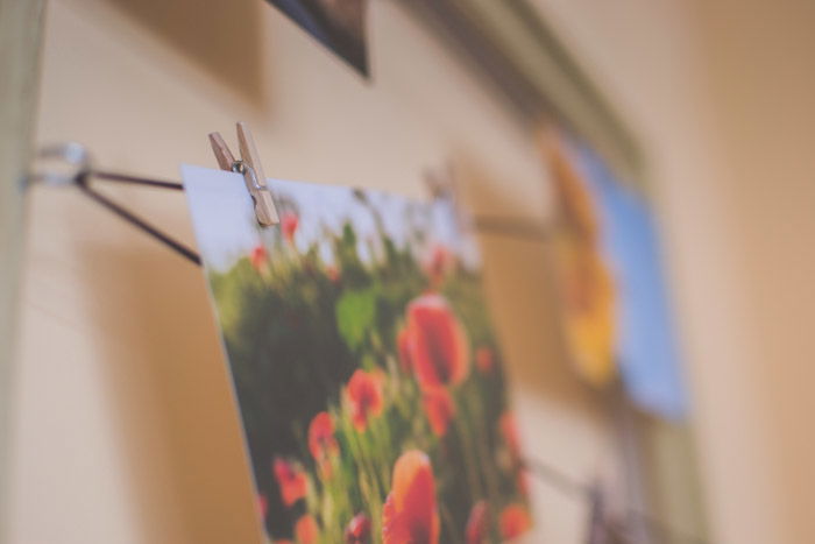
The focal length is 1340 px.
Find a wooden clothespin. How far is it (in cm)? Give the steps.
Pixel: (247, 171)
Edges: (215, 132), (275, 224)
Span in the image = sqrt((275 - 215)**2 + (224 - 132)**2) = 110 px
True span ~ 3.1 cm
Distance = focal length * true span / span in the image = 1340 * 3.1 / 110 = 37.8 cm
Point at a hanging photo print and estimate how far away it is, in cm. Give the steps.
Pixel: (612, 282)
Edges: (568, 138), (652, 412)
Span in the image = sqrt((652 - 568)**2 + (412 - 138)**2) = 287 px
True span ~ 14.5 cm
Distance = focal length * true span / span in the image = 1340 * 14.5 / 287 = 67.7 cm
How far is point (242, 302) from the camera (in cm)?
36.8
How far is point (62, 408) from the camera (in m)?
0.369
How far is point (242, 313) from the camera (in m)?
0.367
